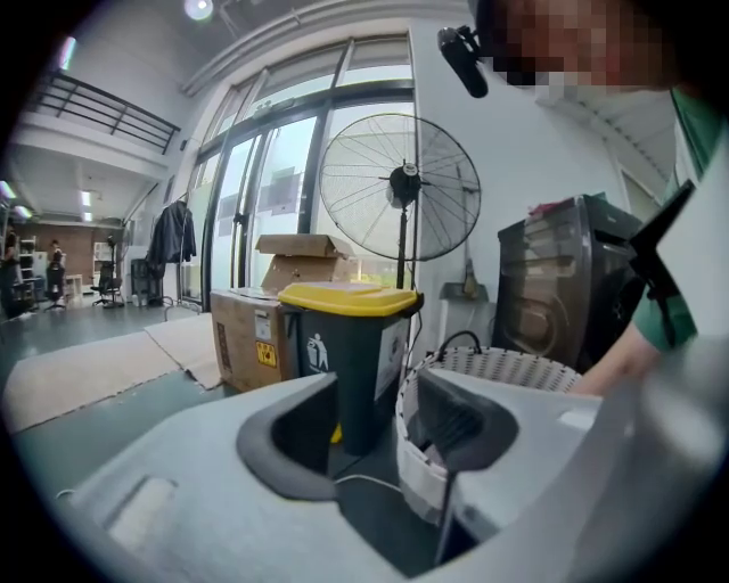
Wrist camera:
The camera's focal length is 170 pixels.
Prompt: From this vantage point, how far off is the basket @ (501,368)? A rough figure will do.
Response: approximately 15 inches

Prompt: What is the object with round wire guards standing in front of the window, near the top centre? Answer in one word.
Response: Fan

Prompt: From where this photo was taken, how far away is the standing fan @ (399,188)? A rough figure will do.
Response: approximately 28 inches

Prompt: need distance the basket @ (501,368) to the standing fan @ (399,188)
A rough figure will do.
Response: approximately 31 inches

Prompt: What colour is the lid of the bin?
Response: Bright yellow

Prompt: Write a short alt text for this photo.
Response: A gripper's view of a bright indoor space with household items near tall windows and a person at the right.

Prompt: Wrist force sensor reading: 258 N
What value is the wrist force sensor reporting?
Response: The wrist force sensor reports 258 N.

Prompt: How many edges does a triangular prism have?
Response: Nine edges

